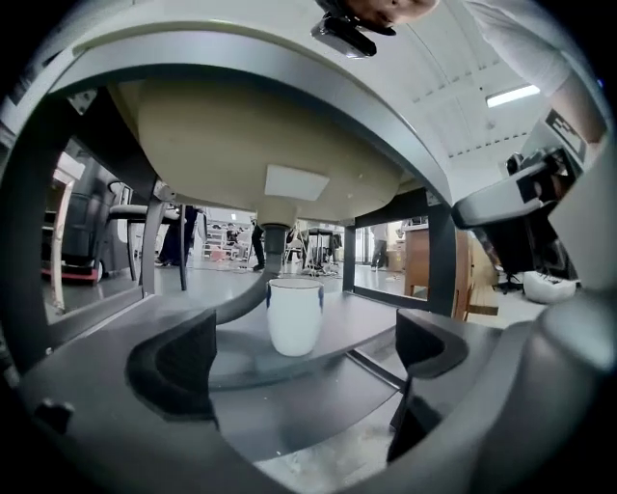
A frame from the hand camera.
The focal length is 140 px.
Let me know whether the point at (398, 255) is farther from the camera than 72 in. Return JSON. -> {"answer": true}
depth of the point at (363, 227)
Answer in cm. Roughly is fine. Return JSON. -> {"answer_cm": 52}
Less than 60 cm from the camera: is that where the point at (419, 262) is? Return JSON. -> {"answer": false}
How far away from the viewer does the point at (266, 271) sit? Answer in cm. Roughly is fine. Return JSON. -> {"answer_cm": 26}
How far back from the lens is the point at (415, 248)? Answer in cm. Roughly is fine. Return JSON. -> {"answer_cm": 81}
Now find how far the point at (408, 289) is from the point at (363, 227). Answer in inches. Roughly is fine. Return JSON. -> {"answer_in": 27}
